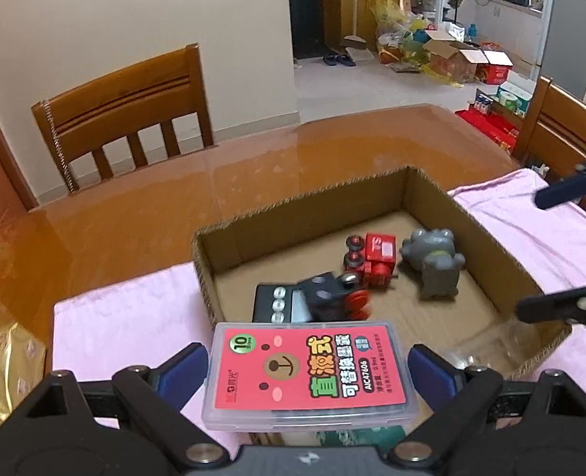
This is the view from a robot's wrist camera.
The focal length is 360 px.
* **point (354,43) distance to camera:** 3.312 metres
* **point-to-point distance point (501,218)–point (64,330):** 0.545 metres
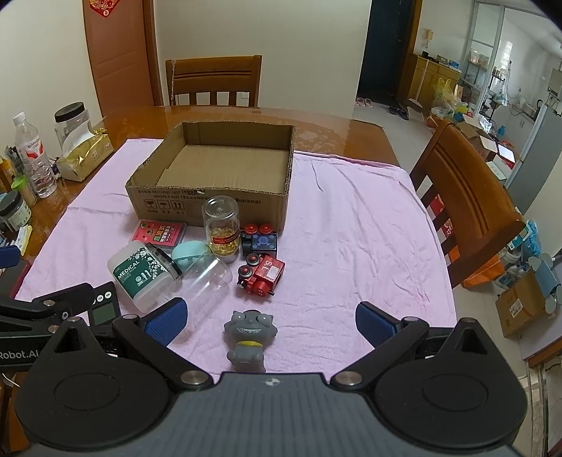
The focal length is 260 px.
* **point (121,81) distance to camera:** 1.471 metres
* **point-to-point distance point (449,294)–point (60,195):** 0.799 metres
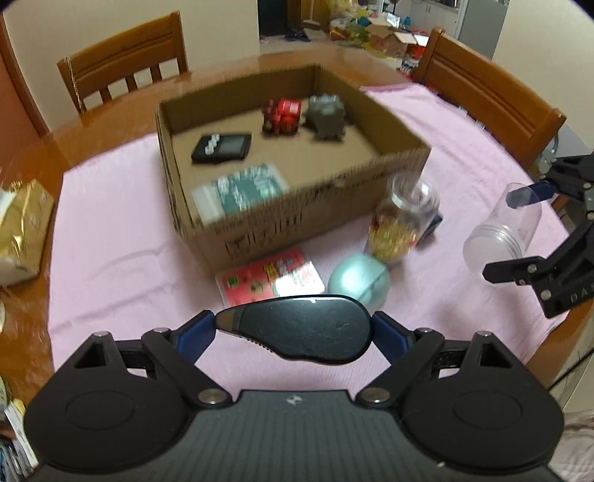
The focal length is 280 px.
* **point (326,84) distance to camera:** 0.360 metres
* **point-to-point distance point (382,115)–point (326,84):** 0.129 metres
